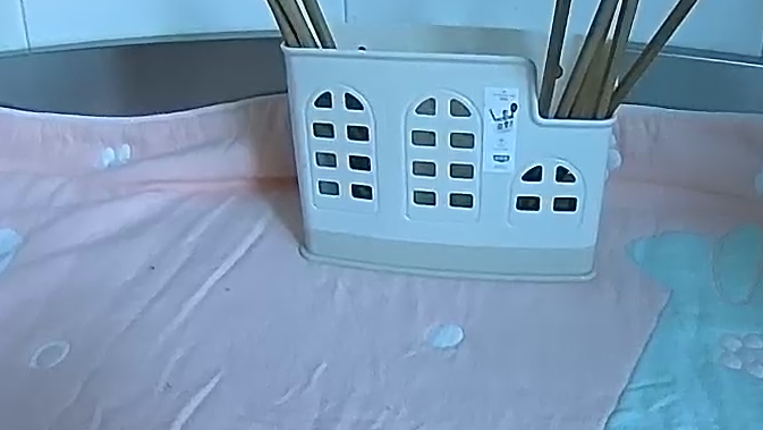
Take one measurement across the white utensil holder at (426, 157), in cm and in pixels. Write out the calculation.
Physical size ≈ 18.9 cm
Edge pixels: (295, 153), (610, 153)
Apparent size = 610 - 295 = 315 px
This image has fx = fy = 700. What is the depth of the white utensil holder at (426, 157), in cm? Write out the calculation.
Depth = focal length * physical size / apparent size = 700 * 18.9 / 315 = 42.0 cm
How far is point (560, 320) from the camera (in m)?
0.40
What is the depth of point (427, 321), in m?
0.40
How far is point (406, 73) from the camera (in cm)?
37.1
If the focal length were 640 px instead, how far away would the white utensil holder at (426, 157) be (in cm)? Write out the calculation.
Depth = focal length * physical size / apparent size = 640 * 18.9 / 315 = 38.4 cm
